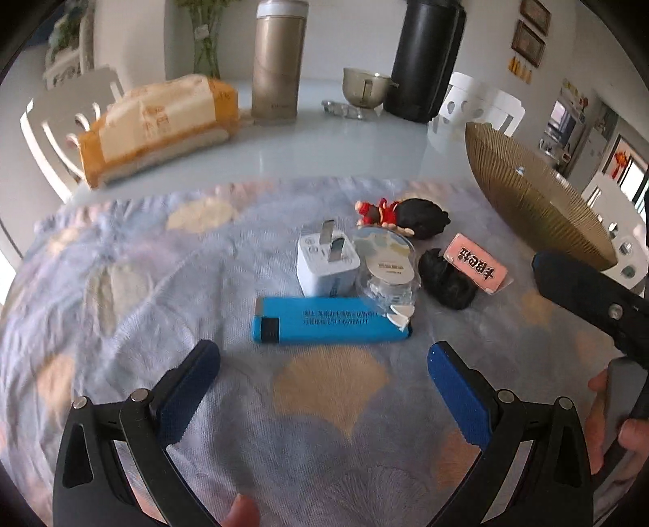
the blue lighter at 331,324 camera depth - 12 cm
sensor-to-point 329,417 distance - 10 cm
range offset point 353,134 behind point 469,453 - 23 cm
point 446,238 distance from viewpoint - 19 cm
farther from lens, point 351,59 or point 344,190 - Point 351,59
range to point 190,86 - 20 cm
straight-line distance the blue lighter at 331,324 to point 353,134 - 30 cm
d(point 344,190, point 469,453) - 22 cm
